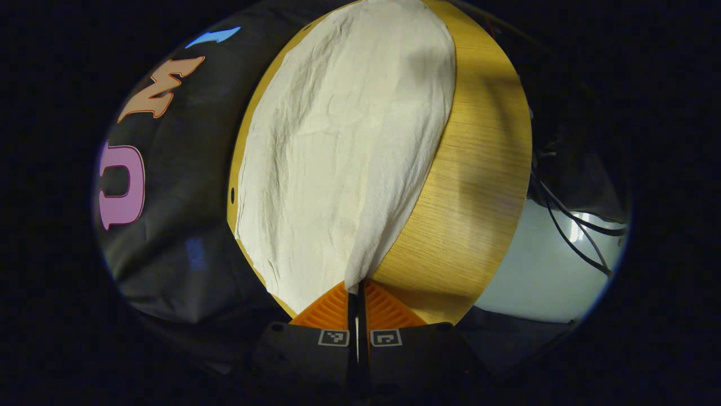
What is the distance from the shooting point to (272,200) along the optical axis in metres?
0.206

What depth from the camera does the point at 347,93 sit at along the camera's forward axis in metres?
0.138

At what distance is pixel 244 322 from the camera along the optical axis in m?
0.401

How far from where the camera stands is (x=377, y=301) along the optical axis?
0.099m

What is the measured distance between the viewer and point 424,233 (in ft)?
0.341

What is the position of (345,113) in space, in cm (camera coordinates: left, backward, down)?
(1.4, -14.0, -9.3)

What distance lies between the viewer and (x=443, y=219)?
96mm

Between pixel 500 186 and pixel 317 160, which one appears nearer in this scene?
pixel 500 186

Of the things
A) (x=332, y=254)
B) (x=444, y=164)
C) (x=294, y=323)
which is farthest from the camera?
(x=332, y=254)

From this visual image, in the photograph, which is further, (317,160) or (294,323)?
(317,160)

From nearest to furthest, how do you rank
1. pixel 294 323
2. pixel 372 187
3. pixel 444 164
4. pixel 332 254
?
pixel 294 323 → pixel 444 164 → pixel 372 187 → pixel 332 254

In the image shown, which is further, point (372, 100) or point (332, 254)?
point (332, 254)

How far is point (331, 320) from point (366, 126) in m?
0.148

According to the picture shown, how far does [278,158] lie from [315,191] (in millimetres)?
84

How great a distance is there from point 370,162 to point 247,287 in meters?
0.664

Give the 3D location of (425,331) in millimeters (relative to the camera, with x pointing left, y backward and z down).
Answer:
(-29, -58, 64)

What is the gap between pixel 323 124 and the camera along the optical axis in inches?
6.19

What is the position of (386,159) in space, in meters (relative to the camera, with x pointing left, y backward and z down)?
(-0.016, -0.109, -0.033)

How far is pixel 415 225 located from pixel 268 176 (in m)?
0.185

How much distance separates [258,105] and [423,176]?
45.1 centimetres

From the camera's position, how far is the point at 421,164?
0.099 metres

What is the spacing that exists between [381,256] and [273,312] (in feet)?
2.132

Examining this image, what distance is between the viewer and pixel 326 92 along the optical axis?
0.515 ft
